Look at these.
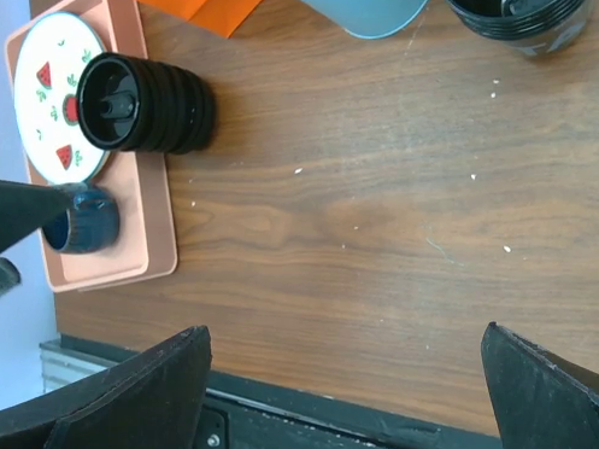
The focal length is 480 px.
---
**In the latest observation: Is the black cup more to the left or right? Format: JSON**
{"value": "left"}

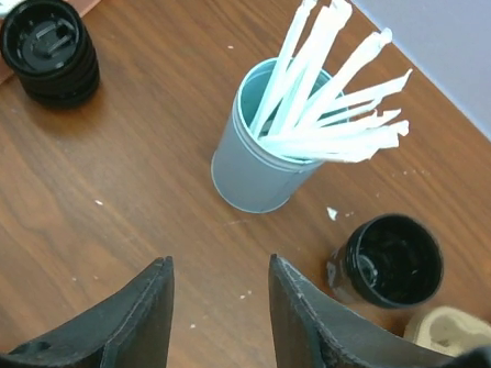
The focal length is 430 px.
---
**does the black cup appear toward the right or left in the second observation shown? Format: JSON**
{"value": "right"}

